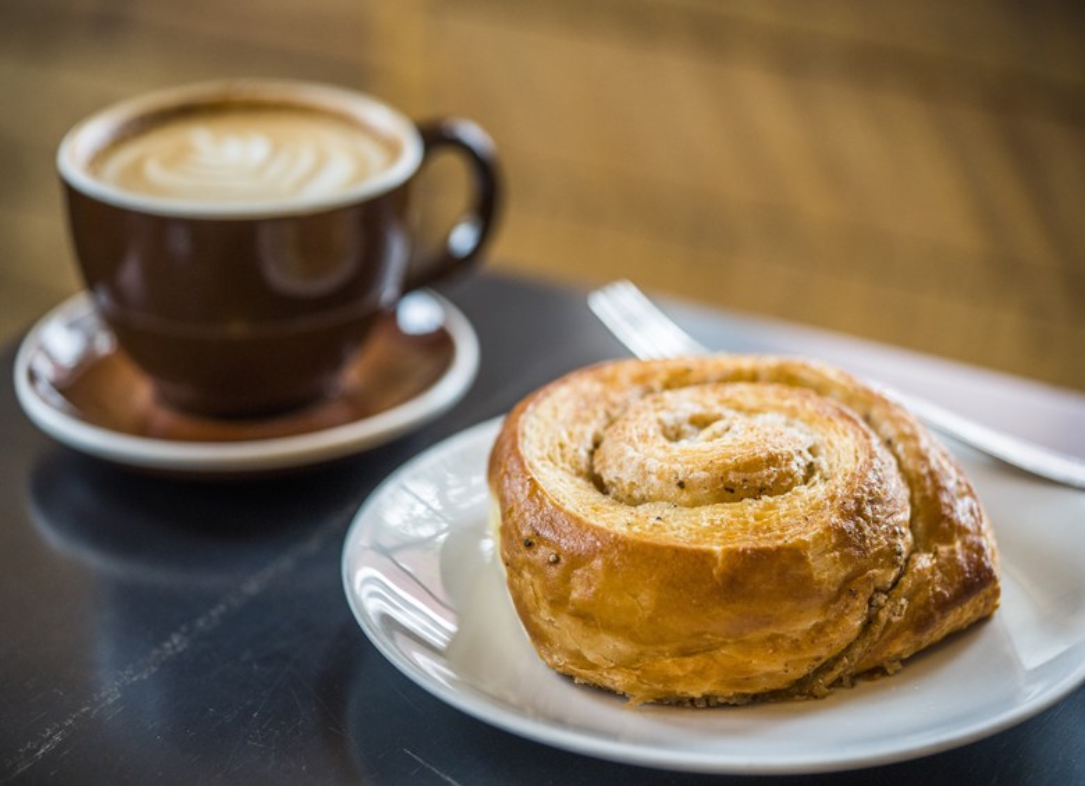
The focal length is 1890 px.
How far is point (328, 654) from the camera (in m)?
0.465
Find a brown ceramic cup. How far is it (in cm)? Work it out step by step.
Location: (258, 234)
Edges: (82, 263), (495, 192)
Span in the image = √((495 - 82)² + (263 - 192)²) = 419 px
Physical span ≈ 12.2 cm
Distance from the camera = focal length × physical span / span in the image = 1890 × 12.2 / 419 = 55.0 cm
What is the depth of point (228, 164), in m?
0.561
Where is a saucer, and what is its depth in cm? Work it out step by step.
Location: (195, 444)
Edges: (20, 402), (470, 381)
Span in the image = √((470 - 20)² + (402 - 381)²) = 450 px
Physical span ≈ 13.4 cm
Distance from the camera = focal length × physical span / span in the image = 1890 × 13.4 / 450 = 56.3 cm
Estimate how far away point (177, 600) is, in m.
0.485
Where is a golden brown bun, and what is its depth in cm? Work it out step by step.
Location: (730, 527)
Edges: (497, 502), (993, 552)
Span in the image = √((993 - 497)² + (552 - 502)²) = 499 px
Physical span ≈ 11.5 cm
Distance from the camera = focal length × physical span / span in the image = 1890 × 11.5 / 499 = 43.6 cm
